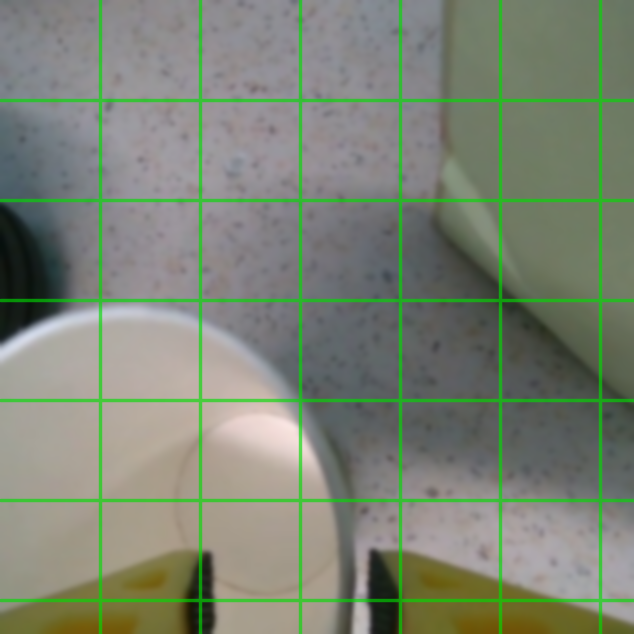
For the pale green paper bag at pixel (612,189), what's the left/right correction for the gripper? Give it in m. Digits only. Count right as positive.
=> +0.050
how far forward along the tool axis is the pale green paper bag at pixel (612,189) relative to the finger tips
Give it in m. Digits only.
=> 0.026
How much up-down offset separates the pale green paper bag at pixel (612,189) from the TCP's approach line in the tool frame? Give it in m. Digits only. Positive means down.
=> -0.056
